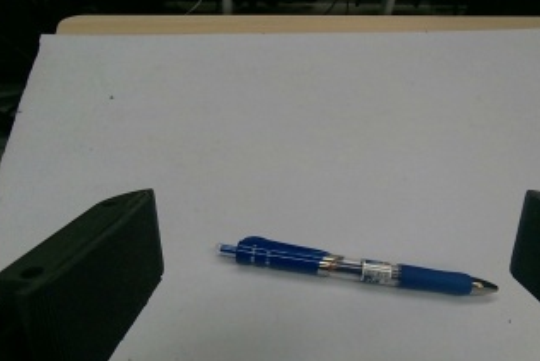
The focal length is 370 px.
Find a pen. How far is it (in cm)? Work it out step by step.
Location: (258, 252)
Edge pixels: (219, 246), (496, 287)
Span in pixels = √((496 − 219)² + (287 − 246)²) = 280 px
True span ≈ 15.3 cm
Depth = focal length × true span ÷ span in pixels = 370 × 15.3 ÷ 280 = 20.2 cm
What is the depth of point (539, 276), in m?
0.09
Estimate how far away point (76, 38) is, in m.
0.34
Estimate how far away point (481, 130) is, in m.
0.32
